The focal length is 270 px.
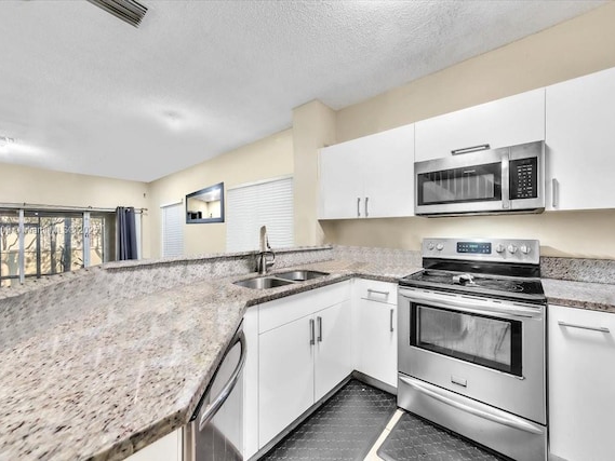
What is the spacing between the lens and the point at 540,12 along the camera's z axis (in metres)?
1.66

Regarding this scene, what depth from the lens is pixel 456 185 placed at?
1.82m

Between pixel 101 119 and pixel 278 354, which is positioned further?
pixel 101 119

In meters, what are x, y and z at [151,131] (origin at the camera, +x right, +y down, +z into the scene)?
(-1.92, -1.23, 3.30)

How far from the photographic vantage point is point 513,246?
180 cm

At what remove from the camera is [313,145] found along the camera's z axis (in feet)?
8.87

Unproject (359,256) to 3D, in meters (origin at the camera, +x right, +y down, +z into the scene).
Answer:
(0.52, 0.26, 2.70)

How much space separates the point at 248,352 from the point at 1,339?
840mm

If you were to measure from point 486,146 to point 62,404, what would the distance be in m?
2.22

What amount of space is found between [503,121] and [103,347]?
7.50 feet

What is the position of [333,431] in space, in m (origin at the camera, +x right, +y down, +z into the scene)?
(0.15, 1.20, 1.59)

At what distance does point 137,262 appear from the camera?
4.73ft

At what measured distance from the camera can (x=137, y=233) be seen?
6.01 metres

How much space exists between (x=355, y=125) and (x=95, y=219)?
18.2 feet

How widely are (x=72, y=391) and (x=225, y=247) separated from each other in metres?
3.74

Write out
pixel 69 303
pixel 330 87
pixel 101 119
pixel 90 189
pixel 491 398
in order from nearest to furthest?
pixel 69 303
pixel 491 398
pixel 330 87
pixel 101 119
pixel 90 189

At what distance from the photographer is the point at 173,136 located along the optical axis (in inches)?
138

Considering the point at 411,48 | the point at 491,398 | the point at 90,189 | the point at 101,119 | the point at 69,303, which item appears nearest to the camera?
the point at 69,303

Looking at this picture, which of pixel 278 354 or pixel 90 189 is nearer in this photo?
pixel 278 354

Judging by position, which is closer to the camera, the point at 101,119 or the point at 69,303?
the point at 69,303

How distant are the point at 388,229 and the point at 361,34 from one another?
1.56 m

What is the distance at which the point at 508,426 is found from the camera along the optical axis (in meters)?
1.38

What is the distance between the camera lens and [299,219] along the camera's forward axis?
2.86 m
